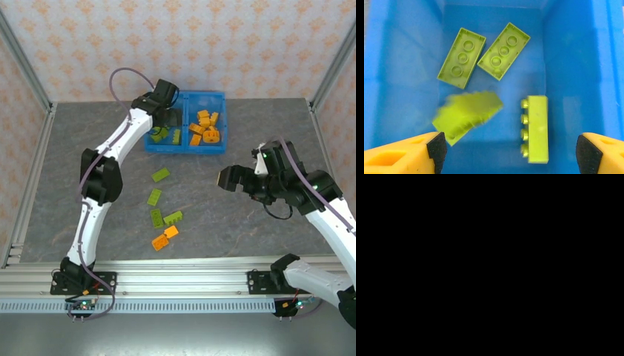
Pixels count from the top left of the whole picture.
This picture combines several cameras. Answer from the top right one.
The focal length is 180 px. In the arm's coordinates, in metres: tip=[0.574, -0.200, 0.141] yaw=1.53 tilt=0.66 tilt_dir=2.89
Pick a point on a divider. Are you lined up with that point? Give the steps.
Divider: at (603, 55)
Spot straight below the gripper: (496, 123)
Offset right in the picture: about 0.062 m
Offset up in the picture: about 0.050 m
Picture right, in the arm's axes = (cos(yaw), sin(yaw)) = (cos(1.53), sin(1.53)) = (0.041, 0.999)
Picture up, in the arm's axes = (-sin(yaw), cos(yaw)) = (-0.999, 0.041)
Move = offset right * picture right + offset up * picture up = 0.062 * (0.041, 0.999) + 0.050 * (-0.999, 0.041) = (-0.047, 0.064) m
Goal = tip + move = (0.574, -0.200) + (-0.047, 0.064) = (0.527, -0.136) m
Length of the move = sqrt((-0.047)^2 + 0.064^2) = 0.079 m
Lined up (within 0.02 m)? 0.079 >= 0.02, so no
